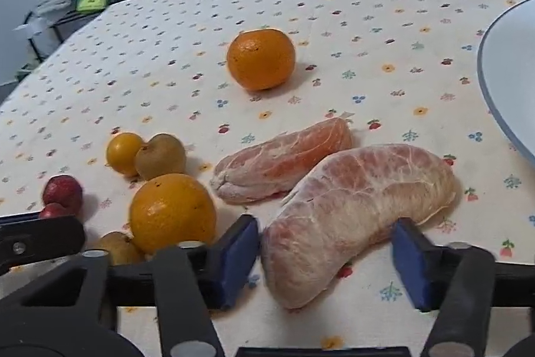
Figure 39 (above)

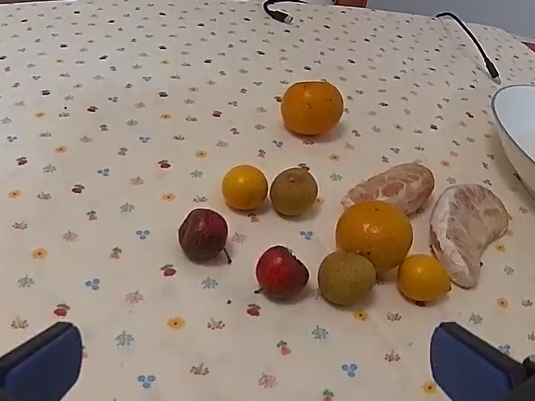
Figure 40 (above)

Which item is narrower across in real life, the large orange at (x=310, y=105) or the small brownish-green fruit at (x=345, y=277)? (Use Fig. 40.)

the small brownish-green fruit

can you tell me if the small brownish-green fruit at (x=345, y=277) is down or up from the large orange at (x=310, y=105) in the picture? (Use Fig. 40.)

down

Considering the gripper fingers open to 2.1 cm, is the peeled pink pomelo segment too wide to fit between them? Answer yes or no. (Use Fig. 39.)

yes

